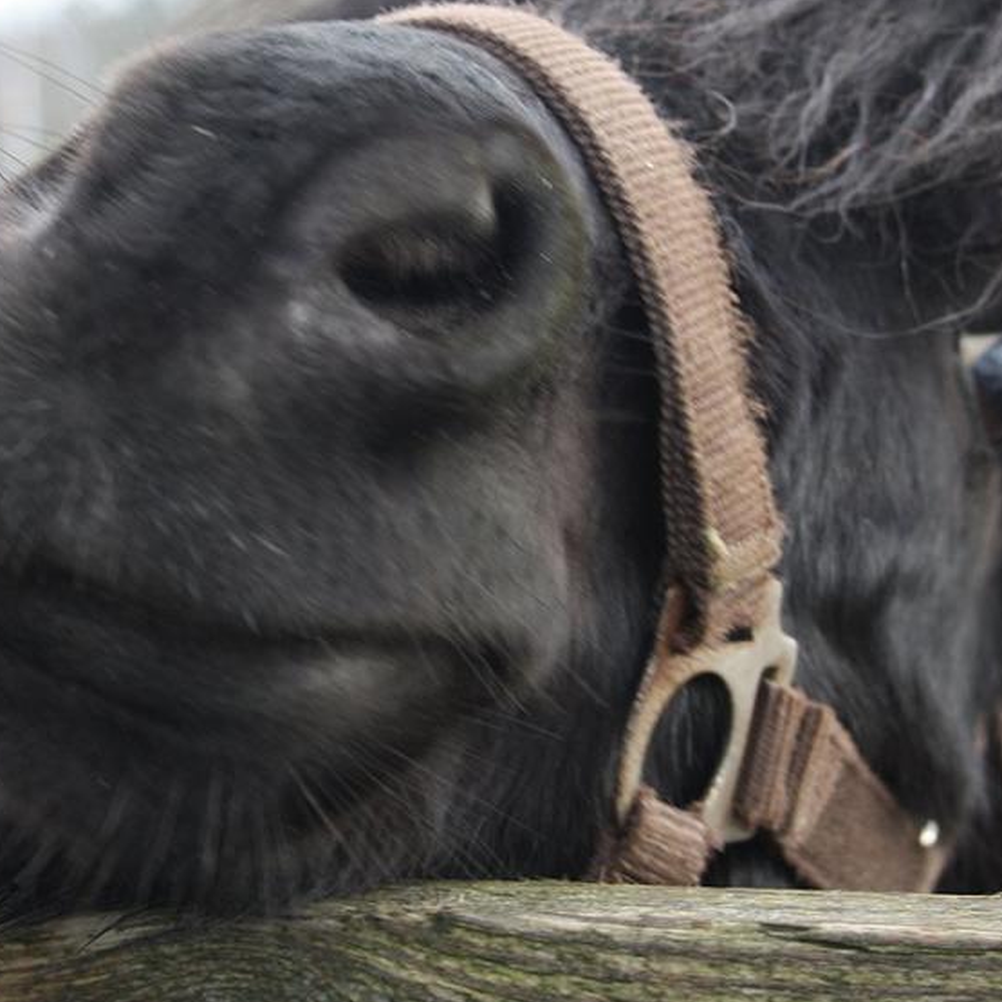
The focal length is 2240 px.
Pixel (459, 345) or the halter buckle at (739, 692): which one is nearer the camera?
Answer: Should be pixel (459, 345).
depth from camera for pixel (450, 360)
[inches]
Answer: Around 16.3 inches.
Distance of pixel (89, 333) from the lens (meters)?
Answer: Depth: 0.409 meters.
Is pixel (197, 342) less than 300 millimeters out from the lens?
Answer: no
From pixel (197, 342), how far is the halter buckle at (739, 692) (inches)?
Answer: Roughly 6.9 inches in a straight line.
